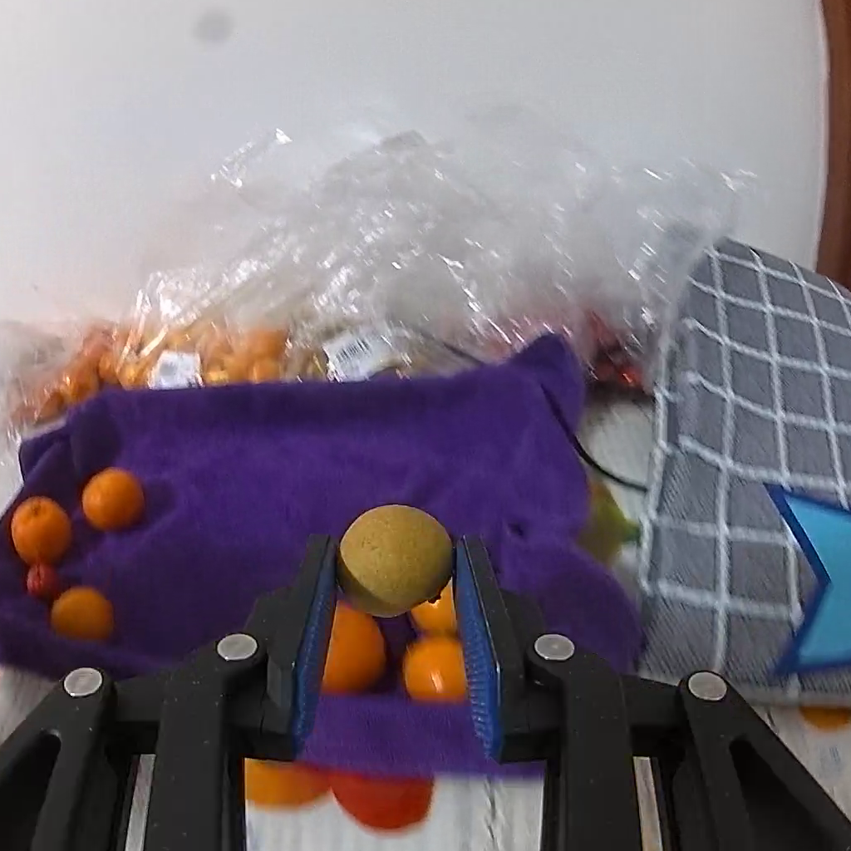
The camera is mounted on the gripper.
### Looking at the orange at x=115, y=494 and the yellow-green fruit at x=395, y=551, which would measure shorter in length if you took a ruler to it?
The yellow-green fruit.

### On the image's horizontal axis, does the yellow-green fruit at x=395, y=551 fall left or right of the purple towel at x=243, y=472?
Right.

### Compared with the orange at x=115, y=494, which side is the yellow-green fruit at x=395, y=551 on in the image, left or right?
Right.

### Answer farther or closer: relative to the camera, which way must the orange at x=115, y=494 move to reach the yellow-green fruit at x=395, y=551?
Closer.

